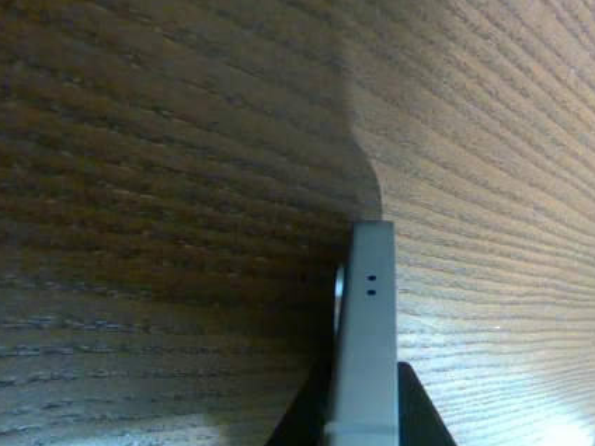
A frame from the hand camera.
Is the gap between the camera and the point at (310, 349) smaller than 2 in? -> No
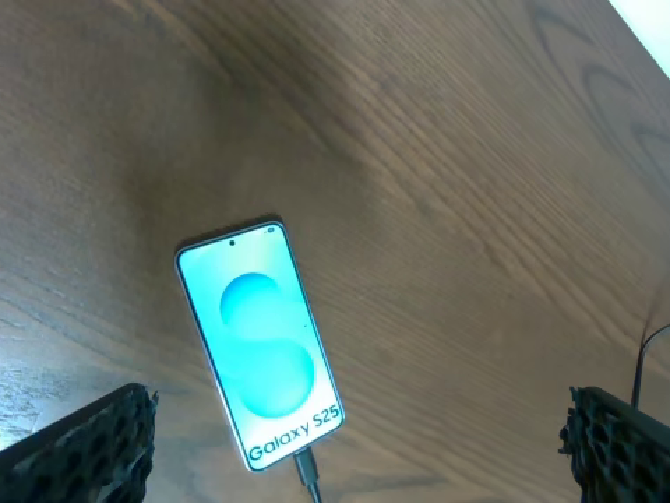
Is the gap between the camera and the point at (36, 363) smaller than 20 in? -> Yes
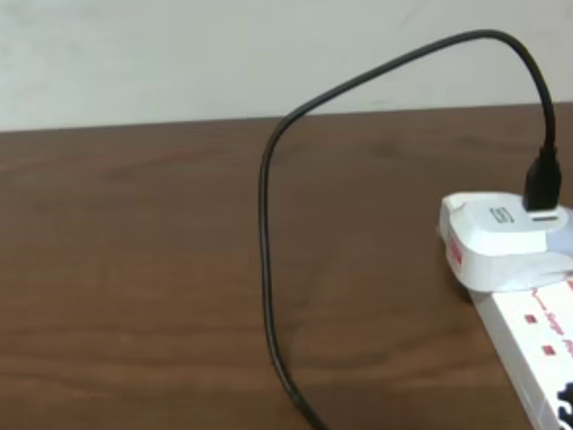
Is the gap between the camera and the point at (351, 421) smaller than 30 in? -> Yes
